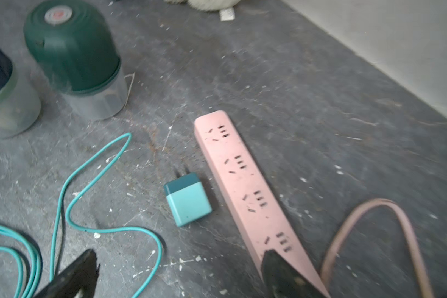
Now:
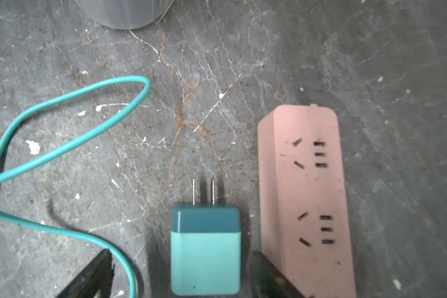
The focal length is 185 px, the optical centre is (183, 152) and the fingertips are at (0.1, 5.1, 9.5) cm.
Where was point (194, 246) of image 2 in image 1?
[179, 195]
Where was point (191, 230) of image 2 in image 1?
[175, 190]
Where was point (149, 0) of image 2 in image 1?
[117, 98]
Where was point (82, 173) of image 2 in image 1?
[109, 197]
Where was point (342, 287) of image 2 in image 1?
[259, 184]
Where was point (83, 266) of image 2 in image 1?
[126, 246]
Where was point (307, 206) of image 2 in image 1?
[227, 155]
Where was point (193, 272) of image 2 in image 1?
[183, 209]
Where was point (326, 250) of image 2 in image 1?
[243, 171]
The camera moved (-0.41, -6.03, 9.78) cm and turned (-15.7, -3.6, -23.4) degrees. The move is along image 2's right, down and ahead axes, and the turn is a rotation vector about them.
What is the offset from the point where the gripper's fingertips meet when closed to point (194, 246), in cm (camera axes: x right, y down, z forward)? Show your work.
Same point in image 1: (179, 195)
Lens distortion: small
Corrected for the turn = (179, 195) rotated by (15.7, 3.6, 23.4) degrees = (184, 142)
Parallax in y = 142 - 246 = -104 px
Pixels from centre = 142 - 152 = -10 px
Depth = (focal length × move down - pixels from centre × move ahead) / parallax = (185 × (-6.03) - (-10) × 9.78) / (-104) = (-1115.55 - (-97.8)) / (-104) = -1017.75 / (-104) = 9.8 cm
Right of the camera ≈ 0.6 cm
Down from the camera ≈ 4.7 cm
From the fingertips = (right, down, depth) - fingertips = (0.6, 4.7, 9.8) - (0.1, 5.1, 9.5) = (0.5, -0.4, 0.3) cm
Between the fingers? yes
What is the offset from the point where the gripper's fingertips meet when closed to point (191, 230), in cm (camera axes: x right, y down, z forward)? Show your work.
Same point in image 1: (175, 190)
Lens distortion: small
Corrected for the turn = (175, 190) rotated by (15.7, 3.6, 23.4) degrees = (182, 136)
Parallax in y = 136 - 230 = -94 px
Pixels from centre = 136 - 152 = -16 px
Depth = (focal length × move down - pixels from centre × move ahead) / parallax = (185 × (-6.03) - (-16) × 9.78) / (-94) = (-1115.55 - (-156.48)) / (-94) = -959.07 / (-94) = 10.2 cm
Right of the camera ≈ 0.5 cm
Down from the camera ≈ 4.1 cm
From the fingertips = (right, down, depth) - fingertips = (0.5, 4.1, 10.2) - (0.1, 5.1, 9.5) = (0.4, -1.0, 0.7) cm
Between the fingers? maybe
